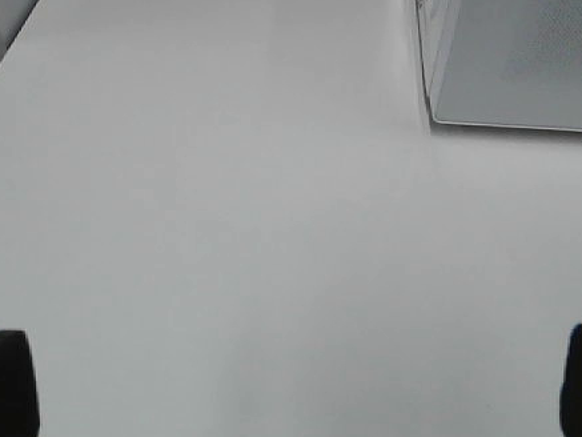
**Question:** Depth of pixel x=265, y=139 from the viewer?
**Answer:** 50.7 cm.

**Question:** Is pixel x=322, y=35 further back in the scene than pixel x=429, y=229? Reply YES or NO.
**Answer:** YES.

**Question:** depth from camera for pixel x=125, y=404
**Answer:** 36.5 cm.

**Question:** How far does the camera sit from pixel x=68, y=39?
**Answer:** 58.8 cm.

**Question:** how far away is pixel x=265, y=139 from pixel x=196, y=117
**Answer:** 6.1 cm.

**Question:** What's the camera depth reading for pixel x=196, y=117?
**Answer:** 52.2 cm.

